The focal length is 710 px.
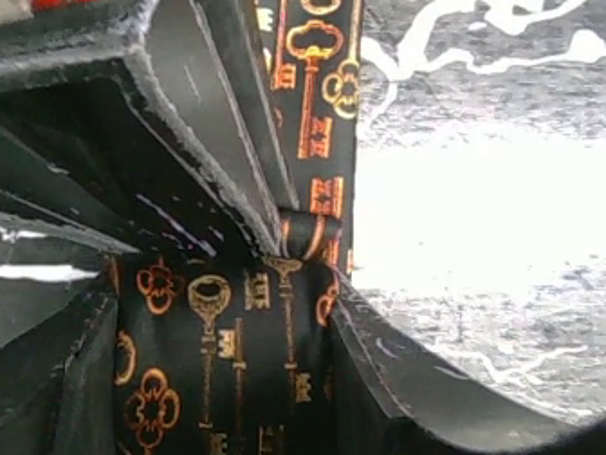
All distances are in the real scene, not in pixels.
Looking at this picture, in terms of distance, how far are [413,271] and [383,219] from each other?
1.3 centimetres

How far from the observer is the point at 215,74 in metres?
0.090

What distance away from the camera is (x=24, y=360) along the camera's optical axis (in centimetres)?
8.9

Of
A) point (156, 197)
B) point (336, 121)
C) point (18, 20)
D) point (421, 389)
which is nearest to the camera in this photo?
point (18, 20)

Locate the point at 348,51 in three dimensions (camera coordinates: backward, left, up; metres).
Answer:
(-0.145, -0.009, 0.036)

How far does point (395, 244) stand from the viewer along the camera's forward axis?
15.8cm

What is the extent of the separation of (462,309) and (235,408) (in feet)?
0.194

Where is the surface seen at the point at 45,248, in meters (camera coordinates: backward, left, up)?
(-0.156, 0.059, -0.005)

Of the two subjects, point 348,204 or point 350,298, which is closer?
point 350,298

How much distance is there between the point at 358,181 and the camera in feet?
0.520

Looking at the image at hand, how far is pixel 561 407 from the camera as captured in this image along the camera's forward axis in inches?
6.24

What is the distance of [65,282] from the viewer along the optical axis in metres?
0.156

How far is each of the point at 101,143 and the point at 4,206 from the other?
0.087ft

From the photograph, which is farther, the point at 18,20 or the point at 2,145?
the point at 2,145

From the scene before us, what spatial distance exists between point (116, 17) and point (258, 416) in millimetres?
80

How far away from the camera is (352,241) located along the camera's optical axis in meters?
0.154

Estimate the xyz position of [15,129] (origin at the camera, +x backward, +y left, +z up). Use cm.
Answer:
(-8.7, 3.7, 1.3)

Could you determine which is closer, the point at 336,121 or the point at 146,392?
the point at 146,392

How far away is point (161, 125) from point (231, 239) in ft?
0.147

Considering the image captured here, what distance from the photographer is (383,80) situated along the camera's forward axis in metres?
0.159

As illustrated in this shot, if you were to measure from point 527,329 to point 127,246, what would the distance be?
90mm

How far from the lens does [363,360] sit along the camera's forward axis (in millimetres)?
95

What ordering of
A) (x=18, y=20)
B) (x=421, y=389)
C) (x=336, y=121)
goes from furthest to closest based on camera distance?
(x=336, y=121), (x=421, y=389), (x=18, y=20)
